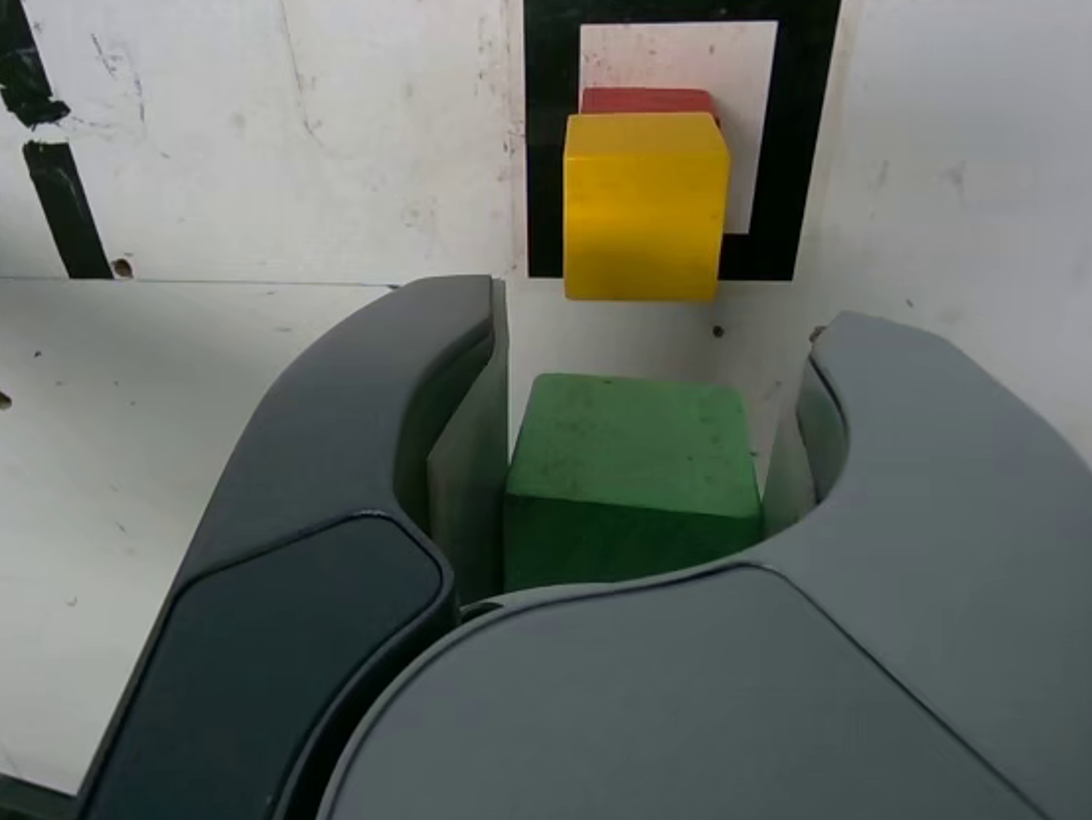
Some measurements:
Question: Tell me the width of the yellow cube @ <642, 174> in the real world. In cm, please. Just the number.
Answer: 4

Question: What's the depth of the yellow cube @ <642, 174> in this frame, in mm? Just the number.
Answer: 194

